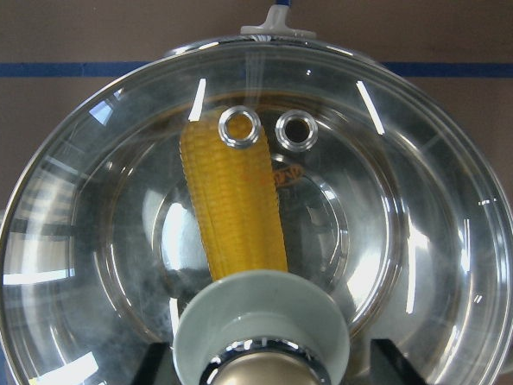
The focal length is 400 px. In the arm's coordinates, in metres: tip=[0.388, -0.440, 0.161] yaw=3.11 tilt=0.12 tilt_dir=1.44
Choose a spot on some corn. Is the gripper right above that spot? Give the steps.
Corn: at (230, 180)
Going straight down, the gripper lands at: (268, 354)
Gap right in the picture: about -0.016 m
Gap up in the picture: about 0.061 m
Picture right, in the arm's axes = (cos(yaw), sin(yaw)) = (cos(3.11), sin(3.11)) = (-1.000, 0.032)
Picture up, in the arm's axes = (-sin(yaw), cos(yaw)) = (-0.032, -1.000)
Move = gap right * picture right + gap up * picture up = -0.016 * (-1.000, 0.032) + 0.061 * (-0.032, -1.000) = (0.014, -0.062) m
Goal = tip + move = (0.388, -0.440) + (0.014, -0.062) = (0.402, -0.502) m
Length of the move = sqrt(0.014^2 + (-0.062)^2) = 0.064 m
Lined up (within 0.02 m)? 0.064 >= 0.02, so no
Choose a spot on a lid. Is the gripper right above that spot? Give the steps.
Lid: at (393, 219)
Going straight down, the gripper lands at: (268, 354)
Gap right in the picture: about 0.081 m
Gap up in the picture: about 0.032 m
Picture right, in the arm's axes = (cos(yaw), sin(yaw)) = (cos(3.11), sin(3.11)) = (-1.000, 0.032)
Picture up, in the arm's axes = (-sin(yaw), cos(yaw)) = (-0.032, -1.000)
Move = gap right * picture right + gap up * picture up = 0.081 * (-1.000, 0.032) + 0.032 * (-0.032, -1.000) = (-0.082, -0.029) m
Goal = tip + move = (0.388, -0.440) + (-0.082, -0.029) = (0.306, -0.469) m
Length of the move = sqrt((-0.082)^2 + (-0.029)^2) = 0.087 m
Lined up (within 0.02 m)? 0.087 >= 0.02, so no
